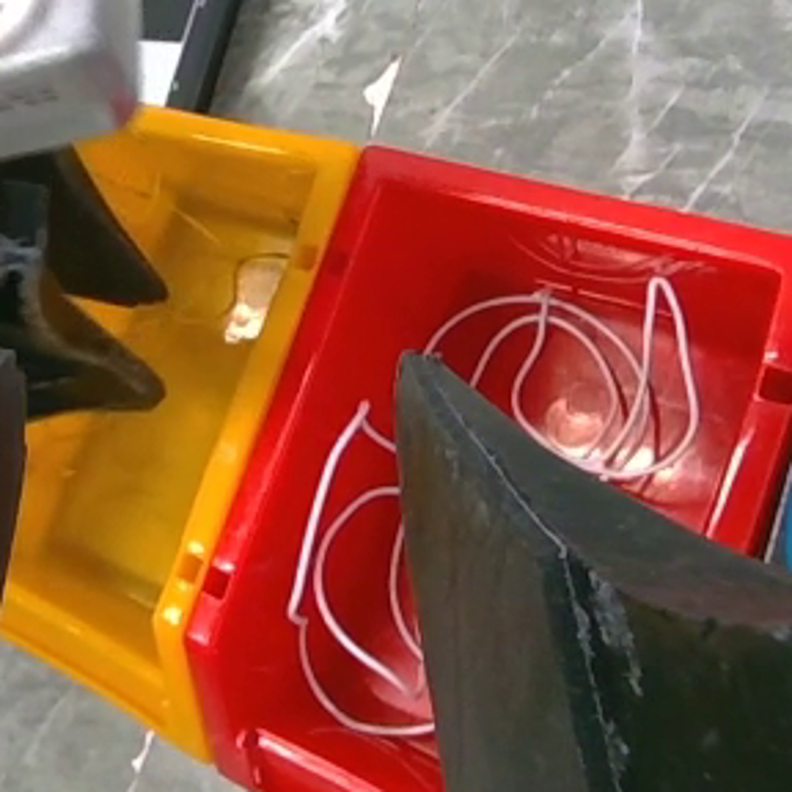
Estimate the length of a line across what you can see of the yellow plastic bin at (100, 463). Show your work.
Actual span: about 17.9 cm
Opposite edges: (86, 684), (227, 121)
Span in pixels = sqrt((227 - 86)^2 + (684 - 121)^2) = 580 px
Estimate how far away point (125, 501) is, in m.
0.388
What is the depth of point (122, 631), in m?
0.337
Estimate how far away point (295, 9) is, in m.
0.423
